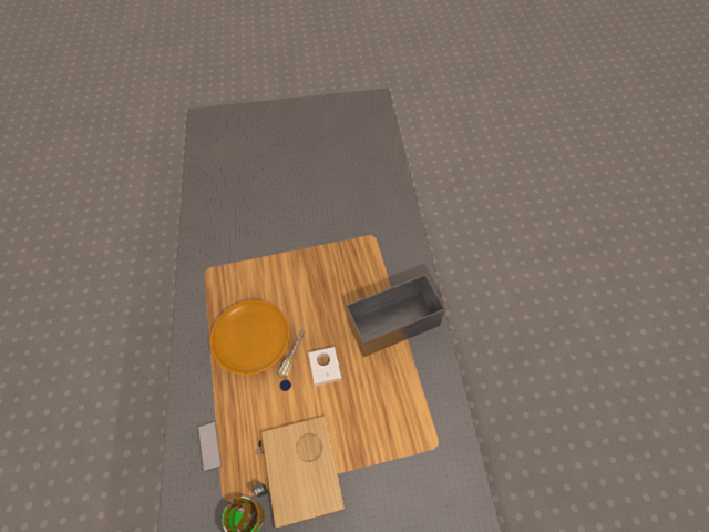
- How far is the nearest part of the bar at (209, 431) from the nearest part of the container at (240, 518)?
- 7.0 centimetres.
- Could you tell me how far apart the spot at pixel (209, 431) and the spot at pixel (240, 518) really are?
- 15.2 centimetres.
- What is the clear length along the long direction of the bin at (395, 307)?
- 16.3 centimetres.
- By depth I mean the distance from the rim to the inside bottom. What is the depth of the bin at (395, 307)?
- 7.6 centimetres.
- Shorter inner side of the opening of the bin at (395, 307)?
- 7.7 centimetres.
